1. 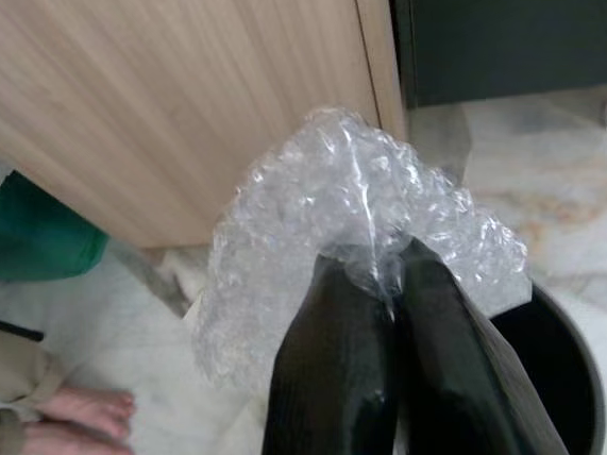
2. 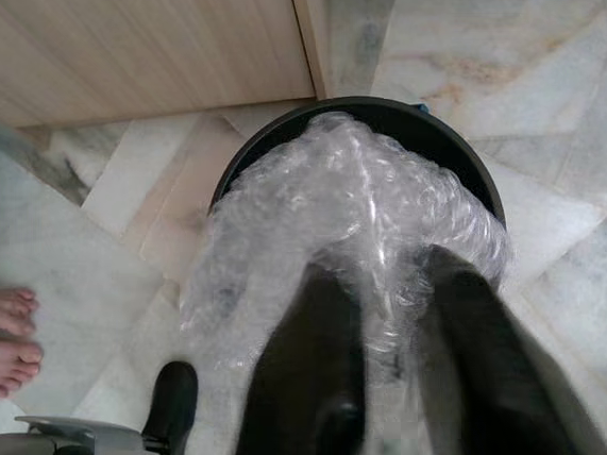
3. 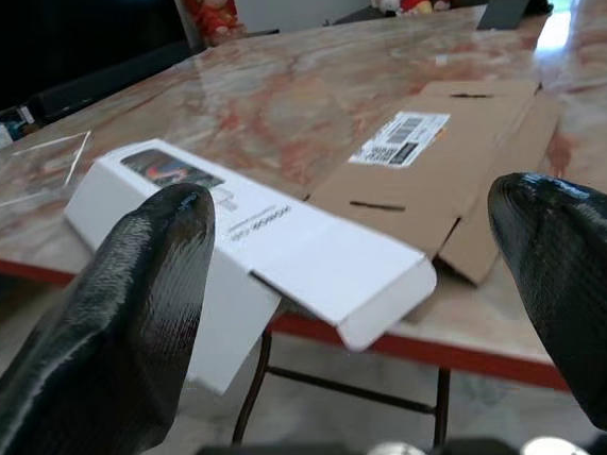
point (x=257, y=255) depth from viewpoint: 21.8 centimetres
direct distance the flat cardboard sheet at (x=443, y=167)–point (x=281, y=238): 12.2 centimetres
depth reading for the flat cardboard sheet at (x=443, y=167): 27.6 centimetres
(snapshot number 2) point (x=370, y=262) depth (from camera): 9.5 centimetres
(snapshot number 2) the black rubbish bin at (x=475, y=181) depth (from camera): 42.3 centimetres
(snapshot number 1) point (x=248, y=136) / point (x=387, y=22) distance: 21.8 centimetres
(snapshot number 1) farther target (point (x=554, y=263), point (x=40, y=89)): point (x=554, y=263)
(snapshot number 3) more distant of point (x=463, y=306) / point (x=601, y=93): point (x=601, y=93)
